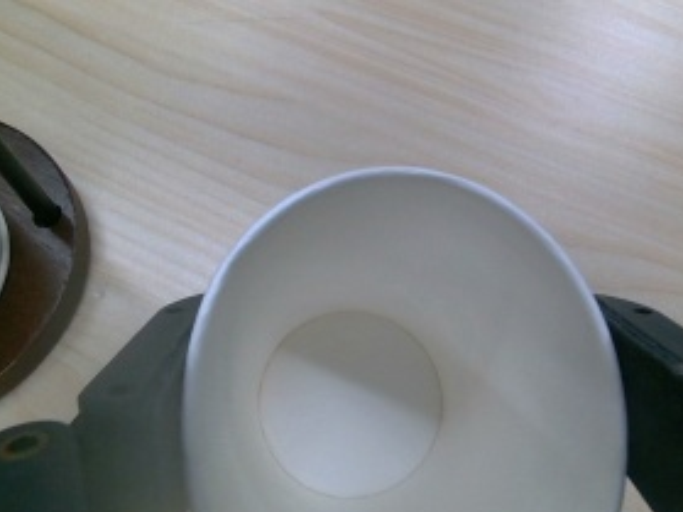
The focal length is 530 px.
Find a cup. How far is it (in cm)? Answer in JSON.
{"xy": [412, 405], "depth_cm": 14.7}
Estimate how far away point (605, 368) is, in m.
0.082
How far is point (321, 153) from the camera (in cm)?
19.1
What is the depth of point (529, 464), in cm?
9.4
